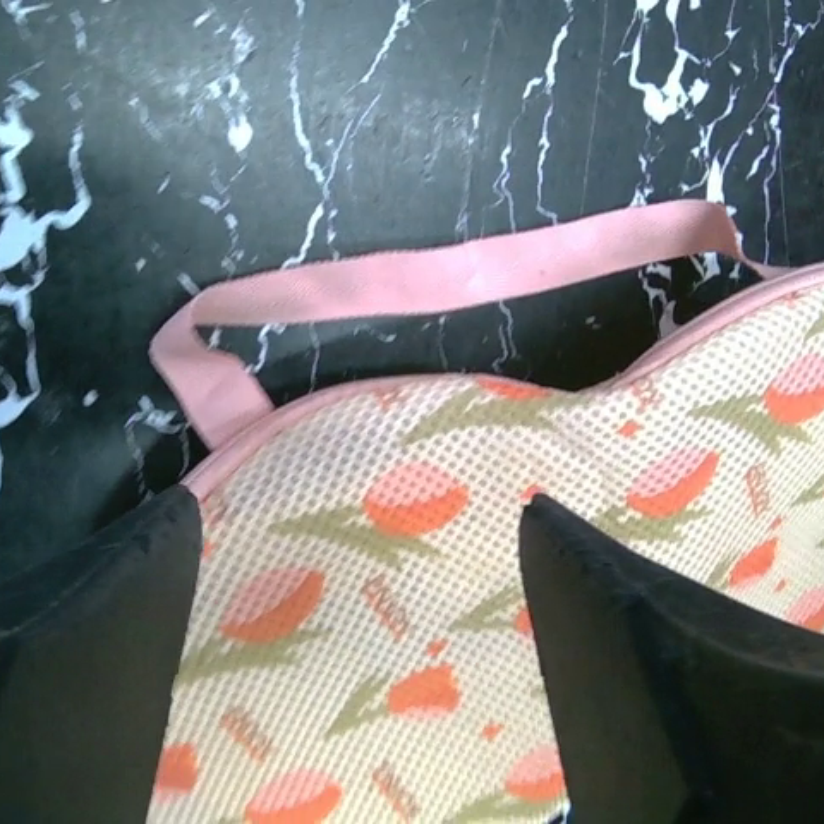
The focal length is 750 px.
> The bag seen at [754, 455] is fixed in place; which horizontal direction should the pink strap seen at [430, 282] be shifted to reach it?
right
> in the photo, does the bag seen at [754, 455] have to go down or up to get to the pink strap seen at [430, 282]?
up
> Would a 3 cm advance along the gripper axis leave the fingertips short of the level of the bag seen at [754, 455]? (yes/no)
Yes
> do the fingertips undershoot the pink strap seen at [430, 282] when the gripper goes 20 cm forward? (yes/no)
No
